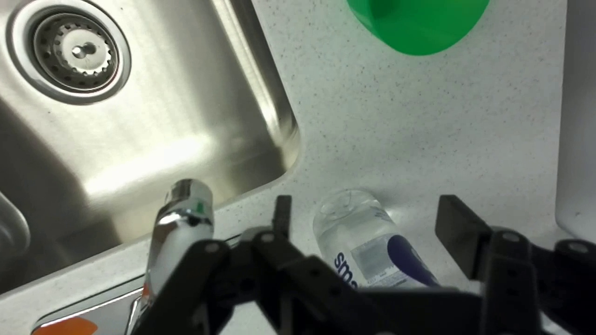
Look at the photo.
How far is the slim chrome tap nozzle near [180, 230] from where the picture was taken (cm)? 14.9 cm
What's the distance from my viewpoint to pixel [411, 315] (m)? 0.087 m
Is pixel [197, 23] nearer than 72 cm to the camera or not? yes
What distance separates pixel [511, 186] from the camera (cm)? 38.0 cm
